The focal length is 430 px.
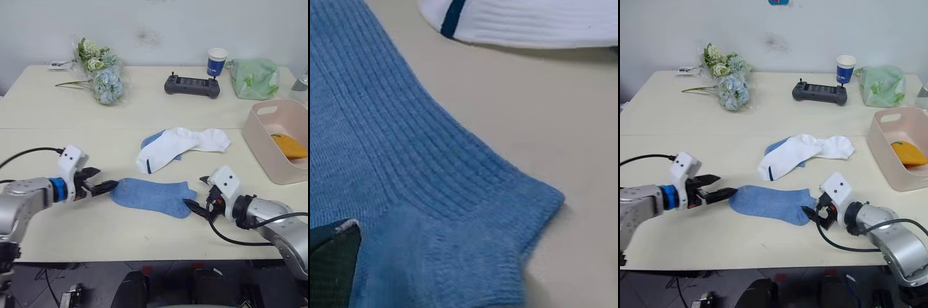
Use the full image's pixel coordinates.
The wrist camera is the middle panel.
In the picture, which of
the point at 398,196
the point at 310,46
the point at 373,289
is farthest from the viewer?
the point at 310,46

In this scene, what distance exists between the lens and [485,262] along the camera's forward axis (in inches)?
4.86

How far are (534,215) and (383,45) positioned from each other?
10.3 centimetres

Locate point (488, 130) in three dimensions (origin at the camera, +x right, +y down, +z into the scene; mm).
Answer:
(9, -9, 167)

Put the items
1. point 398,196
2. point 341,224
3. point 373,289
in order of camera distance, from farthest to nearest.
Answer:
point 398,196 > point 373,289 > point 341,224

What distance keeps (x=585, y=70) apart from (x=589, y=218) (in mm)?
77

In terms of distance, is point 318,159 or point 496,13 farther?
point 496,13

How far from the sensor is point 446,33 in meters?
0.204

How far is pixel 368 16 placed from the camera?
0.206m

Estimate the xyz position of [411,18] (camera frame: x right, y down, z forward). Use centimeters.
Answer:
(-2.5, -6.5, 21.1)

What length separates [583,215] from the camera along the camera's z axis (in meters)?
0.142

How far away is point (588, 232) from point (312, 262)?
9.4 centimetres

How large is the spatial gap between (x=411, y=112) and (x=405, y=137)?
0.012 meters

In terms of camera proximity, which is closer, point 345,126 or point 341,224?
point 341,224

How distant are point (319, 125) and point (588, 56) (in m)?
0.120

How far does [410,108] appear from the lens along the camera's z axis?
169 mm

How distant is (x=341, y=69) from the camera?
18.1 centimetres

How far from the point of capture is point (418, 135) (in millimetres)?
162

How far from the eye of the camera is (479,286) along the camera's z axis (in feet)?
0.378

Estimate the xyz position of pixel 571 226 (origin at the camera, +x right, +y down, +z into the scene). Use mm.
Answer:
(35, 24, 139)

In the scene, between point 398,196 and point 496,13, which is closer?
point 398,196

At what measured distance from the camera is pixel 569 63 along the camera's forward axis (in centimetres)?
19.3

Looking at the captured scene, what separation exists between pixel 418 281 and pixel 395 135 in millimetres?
61
